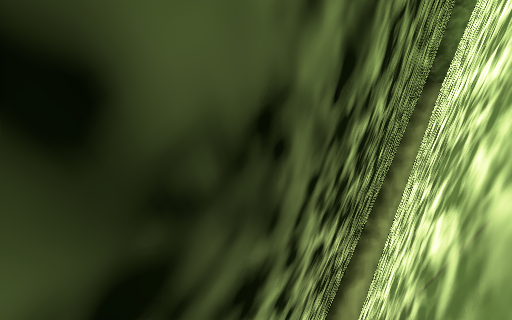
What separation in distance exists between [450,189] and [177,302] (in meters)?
0.32

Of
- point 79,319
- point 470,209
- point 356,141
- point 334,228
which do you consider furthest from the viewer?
point 334,228

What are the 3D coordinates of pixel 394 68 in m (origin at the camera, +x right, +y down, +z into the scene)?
(0.172, -0.114, 0.331)

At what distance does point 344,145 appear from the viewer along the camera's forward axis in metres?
0.23

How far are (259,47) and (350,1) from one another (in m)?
0.08

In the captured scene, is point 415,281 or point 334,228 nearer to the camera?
point 415,281

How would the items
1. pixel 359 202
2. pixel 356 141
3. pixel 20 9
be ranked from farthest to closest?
pixel 359 202 > pixel 356 141 > pixel 20 9

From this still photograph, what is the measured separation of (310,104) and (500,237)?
0.12m

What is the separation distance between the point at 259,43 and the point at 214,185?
1.74 inches

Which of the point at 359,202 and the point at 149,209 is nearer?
the point at 149,209

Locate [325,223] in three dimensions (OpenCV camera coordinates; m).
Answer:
(0.073, 0.067, 0.280)

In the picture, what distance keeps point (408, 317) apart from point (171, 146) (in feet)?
0.99

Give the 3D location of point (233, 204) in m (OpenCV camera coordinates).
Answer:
(-0.008, 0.016, 0.097)

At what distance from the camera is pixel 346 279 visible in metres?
1.05

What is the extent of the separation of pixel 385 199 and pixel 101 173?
1402 mm

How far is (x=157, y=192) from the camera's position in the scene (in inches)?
2.48

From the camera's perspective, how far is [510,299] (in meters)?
0.11

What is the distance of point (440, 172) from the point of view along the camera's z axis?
0.41 metres

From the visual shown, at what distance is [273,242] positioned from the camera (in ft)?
0.50

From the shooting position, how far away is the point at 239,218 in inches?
4.11

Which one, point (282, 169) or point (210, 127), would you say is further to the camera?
point (282, 169)

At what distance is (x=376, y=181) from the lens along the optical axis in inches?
32.30

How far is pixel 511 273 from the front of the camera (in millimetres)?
114
